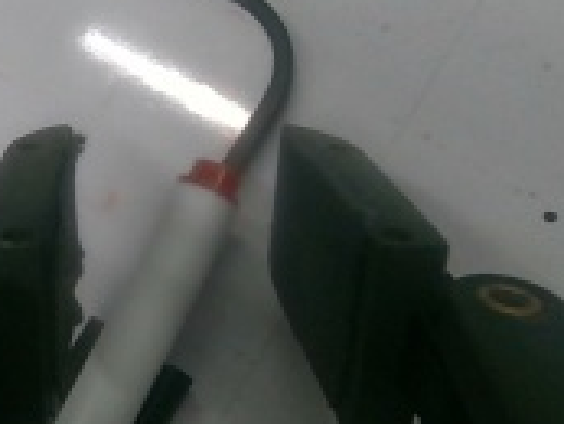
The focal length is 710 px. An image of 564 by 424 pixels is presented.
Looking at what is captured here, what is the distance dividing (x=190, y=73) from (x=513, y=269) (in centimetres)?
6.2

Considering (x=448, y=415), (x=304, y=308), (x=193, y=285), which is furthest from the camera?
(x=193, y=285)

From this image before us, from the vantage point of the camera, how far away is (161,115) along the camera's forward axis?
12.6 cm

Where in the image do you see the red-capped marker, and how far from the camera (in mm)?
(148, 314), 114 mm

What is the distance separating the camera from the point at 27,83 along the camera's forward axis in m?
0.129

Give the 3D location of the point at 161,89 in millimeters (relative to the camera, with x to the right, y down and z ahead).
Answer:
(-22, -22, 128)

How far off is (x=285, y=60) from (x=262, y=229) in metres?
0.031

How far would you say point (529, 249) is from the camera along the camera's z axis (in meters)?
0.123

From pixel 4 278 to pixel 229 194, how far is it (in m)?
0.058

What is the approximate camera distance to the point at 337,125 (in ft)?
0.426

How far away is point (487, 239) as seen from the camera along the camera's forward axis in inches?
4.86

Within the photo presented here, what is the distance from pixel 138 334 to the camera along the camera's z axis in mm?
113

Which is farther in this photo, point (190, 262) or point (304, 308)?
point (190, 262)

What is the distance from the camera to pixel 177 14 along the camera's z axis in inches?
5.25

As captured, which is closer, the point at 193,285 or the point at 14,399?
the point at 14,399

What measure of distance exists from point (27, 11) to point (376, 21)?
0.068m

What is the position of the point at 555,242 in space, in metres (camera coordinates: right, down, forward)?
(0.041, 0.005, 0.123)

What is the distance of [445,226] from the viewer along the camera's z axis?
4.88 inches
